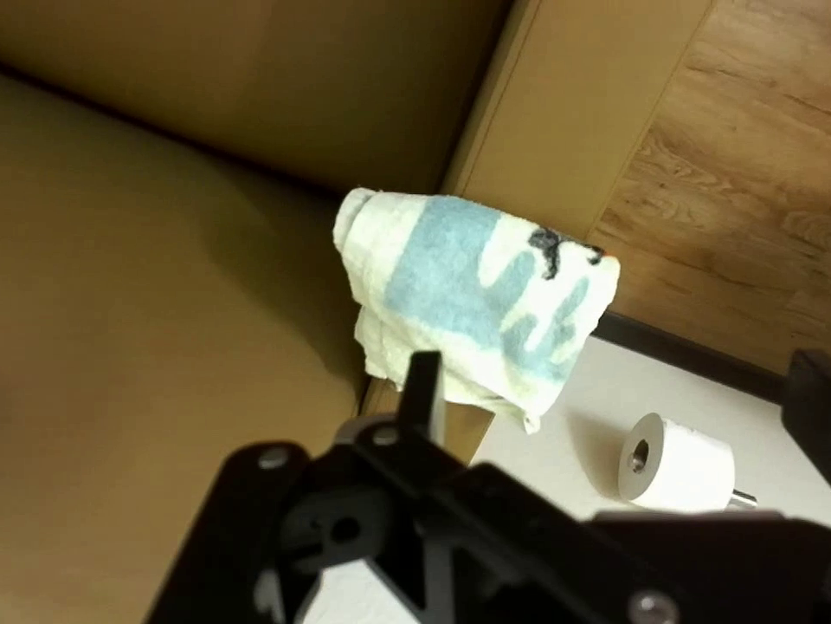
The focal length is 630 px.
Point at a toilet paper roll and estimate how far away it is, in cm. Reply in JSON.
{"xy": [677, 464], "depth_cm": 81.1}
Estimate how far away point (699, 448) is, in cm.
82.9
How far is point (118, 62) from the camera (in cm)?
61.4
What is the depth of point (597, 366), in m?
1.198
